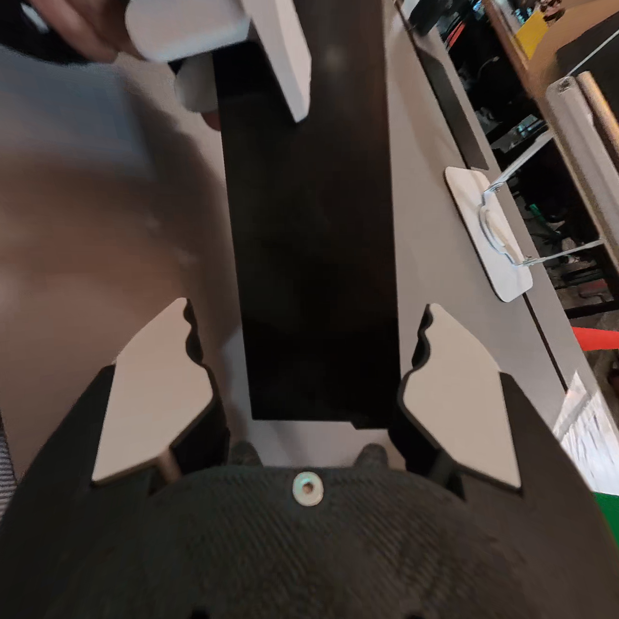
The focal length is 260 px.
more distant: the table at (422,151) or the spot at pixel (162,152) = table at (422,151)
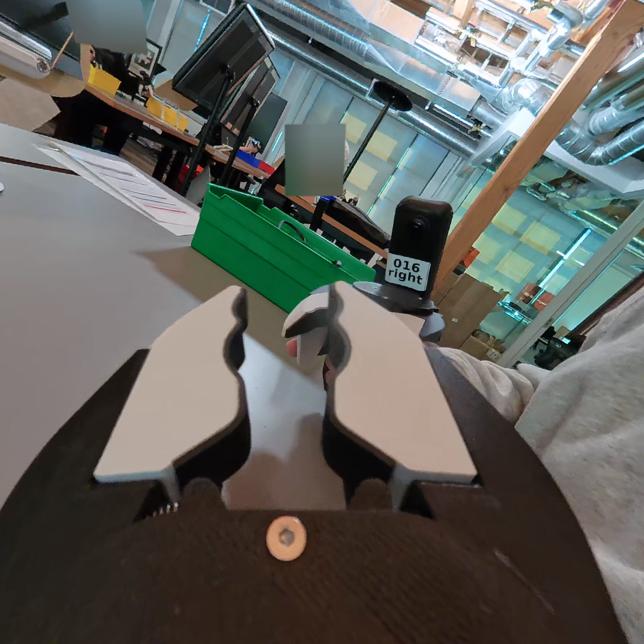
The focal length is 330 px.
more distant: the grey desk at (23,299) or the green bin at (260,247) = green bin
